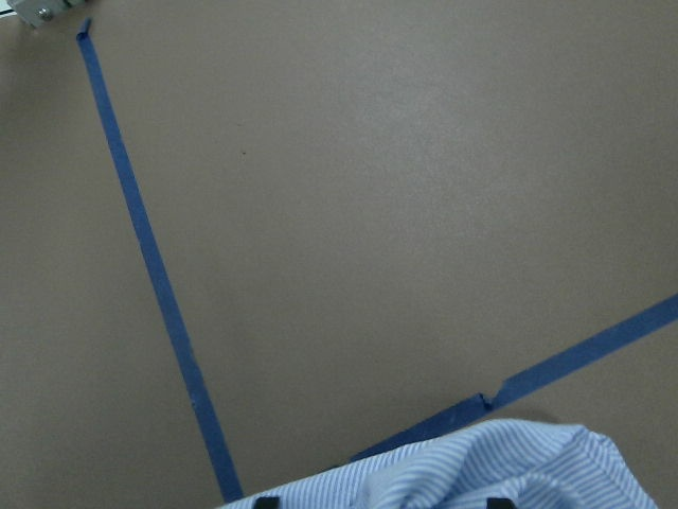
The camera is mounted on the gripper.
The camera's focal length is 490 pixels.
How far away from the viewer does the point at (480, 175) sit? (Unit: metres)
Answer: About 0.263 m
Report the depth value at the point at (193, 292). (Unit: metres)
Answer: About 0.271 m
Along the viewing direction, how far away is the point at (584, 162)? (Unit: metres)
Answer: About 0.254 m
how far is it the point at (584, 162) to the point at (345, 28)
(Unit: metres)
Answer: About 0.170 m
